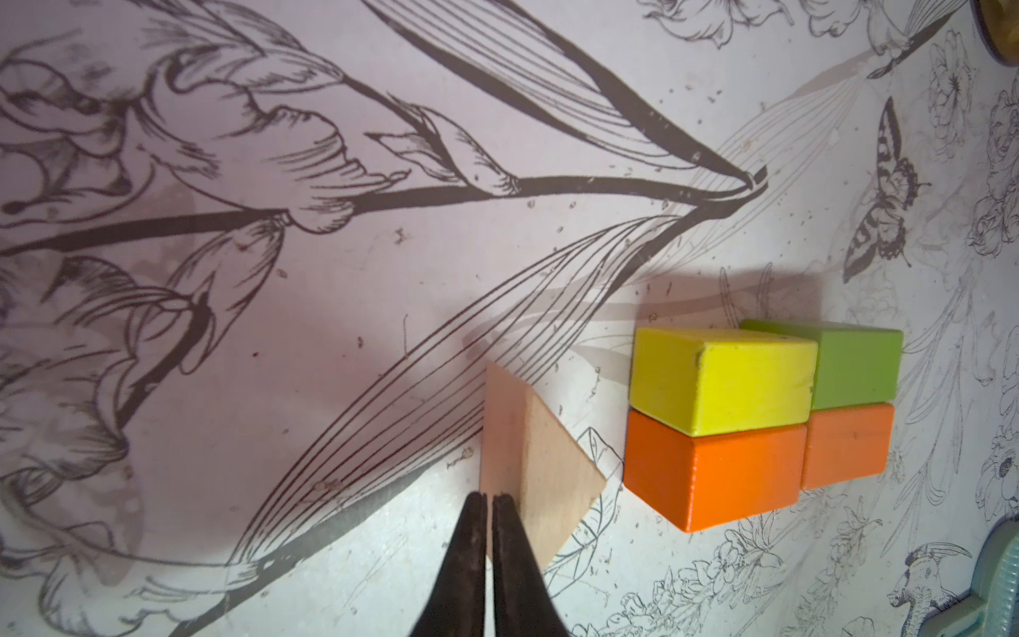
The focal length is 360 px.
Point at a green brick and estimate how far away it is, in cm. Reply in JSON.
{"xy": [857, 352], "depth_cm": 14.3}
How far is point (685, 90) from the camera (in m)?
0.138
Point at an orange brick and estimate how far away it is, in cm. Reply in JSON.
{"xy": [709, 481], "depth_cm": 11.8}
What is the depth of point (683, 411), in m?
0.117
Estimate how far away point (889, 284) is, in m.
0.203
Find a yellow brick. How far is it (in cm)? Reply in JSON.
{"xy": [713, 381], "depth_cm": 11.4}
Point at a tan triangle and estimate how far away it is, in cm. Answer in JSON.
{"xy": [535, 465], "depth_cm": 9.3}
